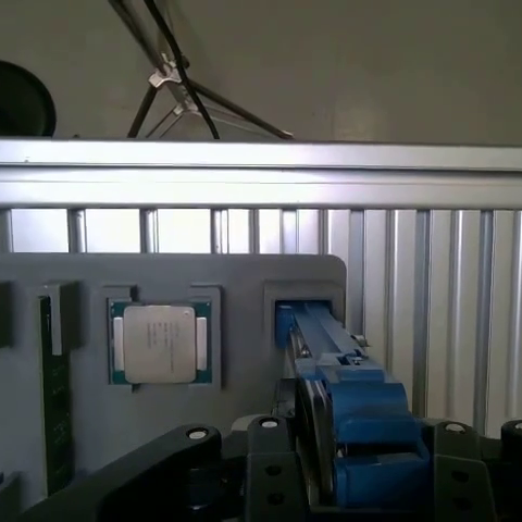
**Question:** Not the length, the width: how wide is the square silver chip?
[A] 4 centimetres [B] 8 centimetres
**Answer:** [A]

